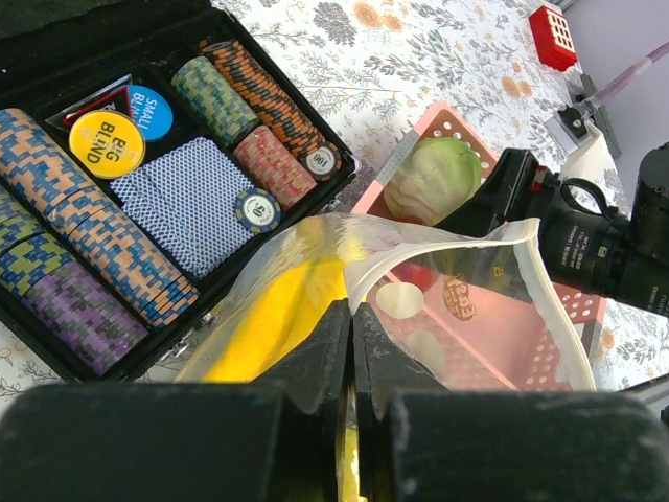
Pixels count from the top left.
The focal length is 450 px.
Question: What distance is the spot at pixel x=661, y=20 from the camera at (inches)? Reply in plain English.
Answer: The spot at pixel x=661, y=20 lies at roughly 29.2 inches from the camera.

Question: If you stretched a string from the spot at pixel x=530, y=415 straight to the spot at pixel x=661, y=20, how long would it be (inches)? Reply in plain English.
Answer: Measured point to point, the spot at pixel x=530, y=415 and the spot at pixel x=661, y=20 are 38.9 inches apart.

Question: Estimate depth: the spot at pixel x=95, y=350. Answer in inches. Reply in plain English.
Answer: The distance from the camera to the spot at pixel x=95, y=350 is 11.1 inches.

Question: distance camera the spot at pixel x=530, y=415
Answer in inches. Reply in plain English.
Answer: In this image, the depth of the spot at pixel x=530, y=415 is roughly 1.2 inches.

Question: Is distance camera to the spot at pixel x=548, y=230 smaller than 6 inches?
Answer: nope

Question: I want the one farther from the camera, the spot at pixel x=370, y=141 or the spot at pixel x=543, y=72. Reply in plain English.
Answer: Of the spot at pixel x=370, y=141 and the spot at pixel x=543, y=72, the one sitting further away is the spot at pixel x=543, y=72.

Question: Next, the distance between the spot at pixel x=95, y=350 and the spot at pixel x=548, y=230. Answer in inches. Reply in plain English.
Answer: The distance separating the spot at pixel x=95, y=350 and the spot at pixel x=548, y=230 is roughly 12.3 inches.

